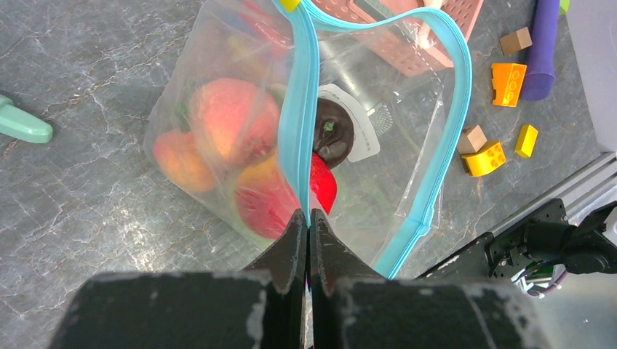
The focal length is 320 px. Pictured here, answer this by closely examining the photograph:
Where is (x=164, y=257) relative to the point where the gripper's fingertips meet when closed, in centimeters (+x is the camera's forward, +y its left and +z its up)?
(17.2, 15.1, -6.6)

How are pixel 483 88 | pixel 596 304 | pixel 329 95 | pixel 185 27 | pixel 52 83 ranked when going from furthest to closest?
pixel 596 304, pixel 483 88, pixel 185 27, pixel 52 83, pixel 329 95

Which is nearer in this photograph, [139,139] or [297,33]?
[297,33]

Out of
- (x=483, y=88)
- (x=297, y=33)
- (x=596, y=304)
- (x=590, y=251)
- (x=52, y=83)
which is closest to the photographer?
(x=297, y=33)

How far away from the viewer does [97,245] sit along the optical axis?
30.0 centimetres

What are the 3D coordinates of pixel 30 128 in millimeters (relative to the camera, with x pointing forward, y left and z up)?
(263, 239, 40)

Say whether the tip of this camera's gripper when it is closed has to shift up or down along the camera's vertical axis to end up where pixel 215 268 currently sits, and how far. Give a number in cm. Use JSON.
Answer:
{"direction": "down", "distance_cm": 8.2}

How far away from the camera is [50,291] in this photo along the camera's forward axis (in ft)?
0.935

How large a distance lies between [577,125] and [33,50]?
818 mm

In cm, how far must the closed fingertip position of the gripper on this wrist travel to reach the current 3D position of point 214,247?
22.6

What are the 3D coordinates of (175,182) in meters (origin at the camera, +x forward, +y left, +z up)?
(0.310, 0.136, -0.007)

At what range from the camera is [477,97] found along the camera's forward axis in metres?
0.493

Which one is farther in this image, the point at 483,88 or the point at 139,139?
the point at 483,88

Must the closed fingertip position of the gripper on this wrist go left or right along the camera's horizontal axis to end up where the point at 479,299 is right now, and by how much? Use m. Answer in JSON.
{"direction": "right", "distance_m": 0.020}

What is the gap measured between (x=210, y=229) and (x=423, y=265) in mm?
298

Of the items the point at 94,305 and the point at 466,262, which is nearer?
the point at 94,305

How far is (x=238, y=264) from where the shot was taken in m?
0.350

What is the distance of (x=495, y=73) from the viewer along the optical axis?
1.639 ft

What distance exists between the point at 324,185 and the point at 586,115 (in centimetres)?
65.6

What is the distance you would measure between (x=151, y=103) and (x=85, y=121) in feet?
0.200

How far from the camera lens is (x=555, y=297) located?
55.8 cm

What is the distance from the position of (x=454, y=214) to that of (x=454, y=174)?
0.197 feet

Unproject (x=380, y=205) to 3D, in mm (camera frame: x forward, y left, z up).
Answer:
(416, -88, -39)

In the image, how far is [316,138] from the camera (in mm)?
252

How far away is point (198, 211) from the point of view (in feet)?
1.096

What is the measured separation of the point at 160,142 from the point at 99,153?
5.8cm

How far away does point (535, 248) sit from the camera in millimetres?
496
